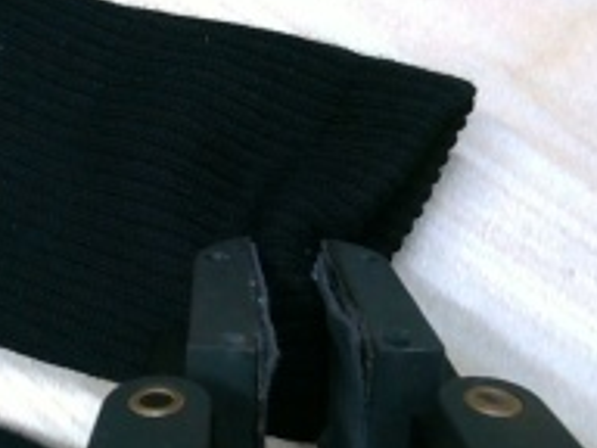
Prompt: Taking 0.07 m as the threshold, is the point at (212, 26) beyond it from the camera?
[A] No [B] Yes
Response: B

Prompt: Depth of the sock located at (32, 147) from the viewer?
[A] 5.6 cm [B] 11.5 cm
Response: B

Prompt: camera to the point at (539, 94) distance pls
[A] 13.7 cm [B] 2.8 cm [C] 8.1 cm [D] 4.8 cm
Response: A

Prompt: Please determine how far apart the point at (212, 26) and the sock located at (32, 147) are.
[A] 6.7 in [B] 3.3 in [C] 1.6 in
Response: C

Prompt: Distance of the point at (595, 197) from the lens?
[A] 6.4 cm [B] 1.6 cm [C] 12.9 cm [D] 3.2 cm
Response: C

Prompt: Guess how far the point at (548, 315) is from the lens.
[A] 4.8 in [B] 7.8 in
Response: A

